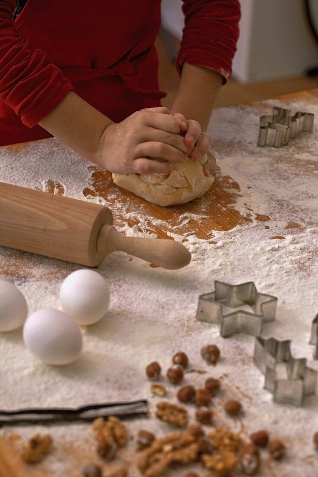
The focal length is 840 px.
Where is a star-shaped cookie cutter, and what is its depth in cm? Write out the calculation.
Pixel: (238, 306)
Edge pixels: (198, 305), (275, 311)
Apparent size = √((275 − 198)² + (311 − 305)²) = 77 px
True size ≈ 7.3 cm
Depth = focal length × true size / apparent size = 840 × 7.3 / 77 = 79.6 cm
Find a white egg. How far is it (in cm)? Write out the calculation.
Pixel: (53, 337)
Edge pixels: (28, 318), (78, 356)
Apparent size = √((78 − 28)² + (356 − 318)²) = 63 px
True size ≈ 5.4 cm
Depth = focal length × true size / apparent size = 840 × 5.4 / 63 = 72.0 cm
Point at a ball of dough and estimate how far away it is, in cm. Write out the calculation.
Pixel: (169, 184)
Edge pixels: (117, 185), (213, 179)
Apparent size = √((213 − 117)² + (185 − 179)²) = 96 px
True size ≈ 11.2 cm
Depth = focal length × true size / apparent size = 840 × 11.2 / 96 = 98.0 cm
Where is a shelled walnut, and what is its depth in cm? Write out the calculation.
Pixel: (110, 431)
Edge pixels: (92, 423), (127, 438)
Apparent size = √((127 − 92)² + (438 − 423)²) = 38 px
True size ≈ 3.0 cm
Depth = focal length × true size / apparent size = 840 × 3.0 / 38 = 66.3 cm
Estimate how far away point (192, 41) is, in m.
1.17
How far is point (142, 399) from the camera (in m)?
0.71
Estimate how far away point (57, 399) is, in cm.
70.5
